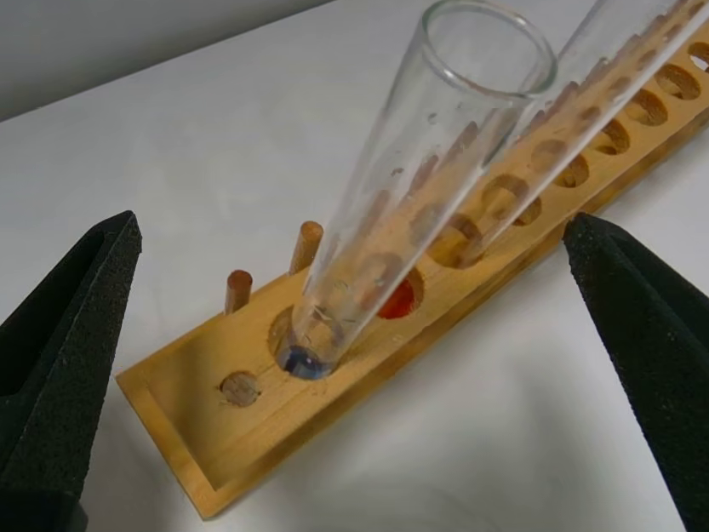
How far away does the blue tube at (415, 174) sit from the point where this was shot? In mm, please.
About 87 millimeters
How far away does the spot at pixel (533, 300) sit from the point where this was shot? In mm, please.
About 282 millimeters
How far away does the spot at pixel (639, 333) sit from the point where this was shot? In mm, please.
About 100 millimeters
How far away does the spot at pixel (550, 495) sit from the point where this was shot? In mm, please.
About 236 millimeters
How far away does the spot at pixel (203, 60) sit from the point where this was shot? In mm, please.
About 319 millimeters
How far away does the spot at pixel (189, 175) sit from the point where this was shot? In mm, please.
About 276 millimeters
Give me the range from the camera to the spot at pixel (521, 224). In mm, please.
About 196 millimeters
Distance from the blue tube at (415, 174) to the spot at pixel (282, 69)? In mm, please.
About 268 millimeters
